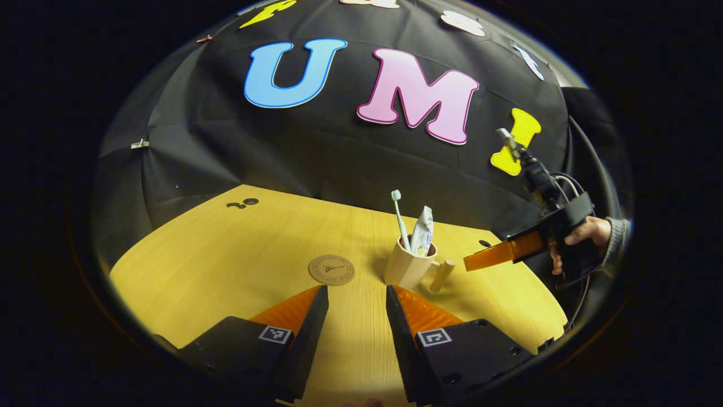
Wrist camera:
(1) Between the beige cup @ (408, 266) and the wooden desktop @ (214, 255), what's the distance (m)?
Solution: around 0.377m
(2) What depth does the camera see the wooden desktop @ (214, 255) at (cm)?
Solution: around 26.6cm
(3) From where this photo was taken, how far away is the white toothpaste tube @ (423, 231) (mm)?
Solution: around 290mm
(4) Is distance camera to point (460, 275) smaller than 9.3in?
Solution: no
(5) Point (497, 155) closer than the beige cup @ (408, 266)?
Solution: no
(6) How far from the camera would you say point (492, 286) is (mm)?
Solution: around 333mm
